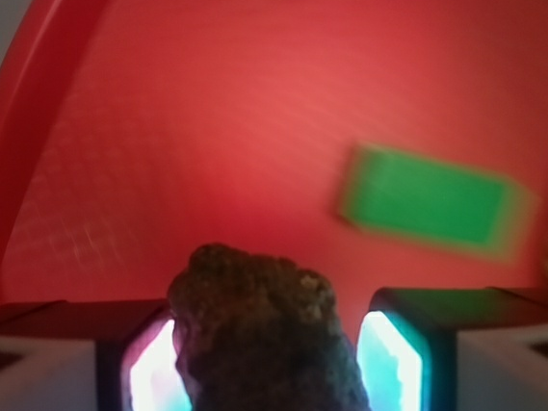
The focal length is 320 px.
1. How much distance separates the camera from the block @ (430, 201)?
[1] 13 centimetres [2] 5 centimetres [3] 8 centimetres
[1]
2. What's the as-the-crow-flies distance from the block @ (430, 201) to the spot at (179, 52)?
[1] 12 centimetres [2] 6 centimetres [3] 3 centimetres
[1]
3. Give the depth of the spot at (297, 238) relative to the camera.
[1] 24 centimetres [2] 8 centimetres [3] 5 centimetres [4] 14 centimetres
[4]
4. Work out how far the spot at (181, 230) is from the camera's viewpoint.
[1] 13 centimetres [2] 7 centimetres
[1]
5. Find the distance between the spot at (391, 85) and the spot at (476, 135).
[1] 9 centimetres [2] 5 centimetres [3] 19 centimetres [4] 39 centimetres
[2]
